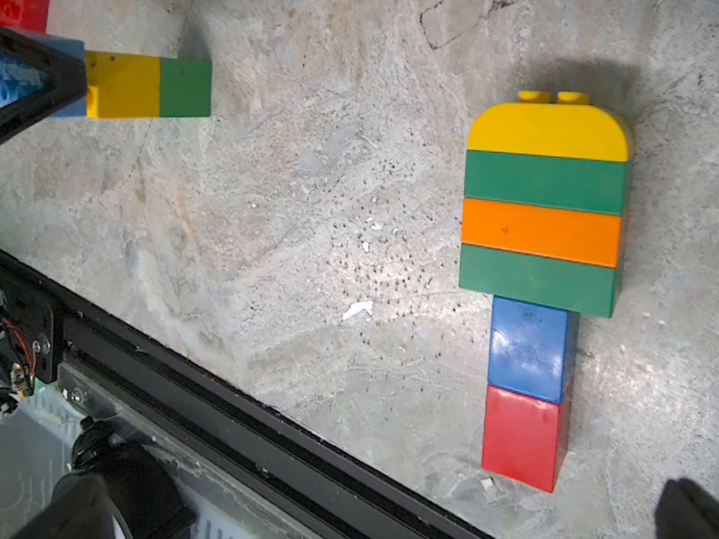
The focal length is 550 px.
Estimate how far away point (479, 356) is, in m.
0.277
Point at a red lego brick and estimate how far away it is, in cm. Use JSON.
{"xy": [521, 445], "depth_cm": 23.9}
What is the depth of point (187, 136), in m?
0.359
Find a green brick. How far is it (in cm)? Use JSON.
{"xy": [537, 280], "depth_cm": 22.6}
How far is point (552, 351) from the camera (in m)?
0.227
